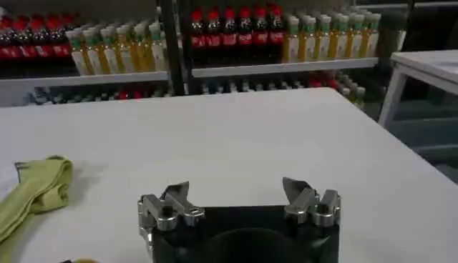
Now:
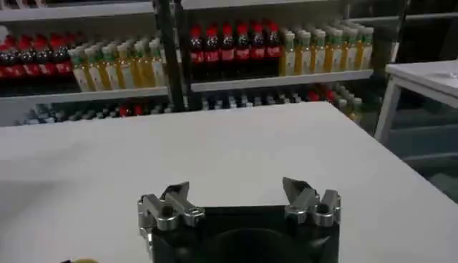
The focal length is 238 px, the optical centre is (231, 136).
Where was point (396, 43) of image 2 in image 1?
[403, 31]
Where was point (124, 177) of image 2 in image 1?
[122, 160]
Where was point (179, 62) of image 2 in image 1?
[180, 47]
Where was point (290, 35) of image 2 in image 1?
[294, 20]
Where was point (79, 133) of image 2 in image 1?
[77, 116]
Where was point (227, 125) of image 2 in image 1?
[228, 110]
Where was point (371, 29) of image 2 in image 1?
[378, 15]
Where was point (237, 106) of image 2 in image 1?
[238, 92]
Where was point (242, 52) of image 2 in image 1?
[245, 37]
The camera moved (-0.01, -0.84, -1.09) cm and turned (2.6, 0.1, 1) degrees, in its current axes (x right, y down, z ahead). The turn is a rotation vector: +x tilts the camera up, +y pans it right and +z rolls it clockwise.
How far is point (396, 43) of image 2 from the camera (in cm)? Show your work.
In image 1: (403, 31)
Lens distortion: small
With the camera's turn undone = (403, 31) rotated by (-2.6, -0.1, -1) degrees = (397, 41)
Parallax in y = 41 - 43 = -2 px, too small to triangulate
Depth ≈ 101.5 cm
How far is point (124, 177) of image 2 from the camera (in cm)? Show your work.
In image 1: (122, 160)
Lens distortion: small
With the camera's turn undone = (122, 160) rotated by (-2.6, -0.1, -1) degrees = (121, 173)
Parallax in y = 173 - 177 = -4 px, too small to triangulate
Depth ≈ 42.2 cm
